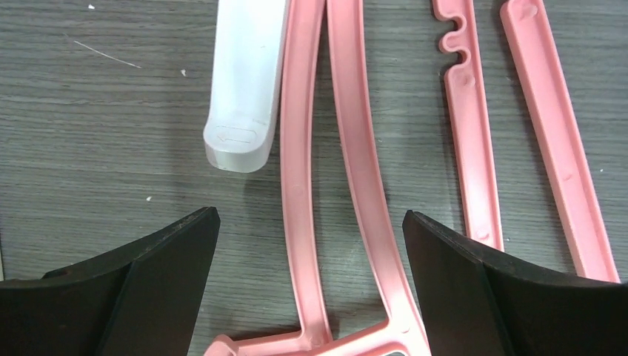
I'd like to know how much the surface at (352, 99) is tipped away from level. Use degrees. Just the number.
3
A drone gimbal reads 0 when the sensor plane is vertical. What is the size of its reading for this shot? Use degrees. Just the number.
77
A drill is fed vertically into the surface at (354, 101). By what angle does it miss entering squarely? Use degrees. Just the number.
3
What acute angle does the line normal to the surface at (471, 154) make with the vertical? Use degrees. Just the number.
6
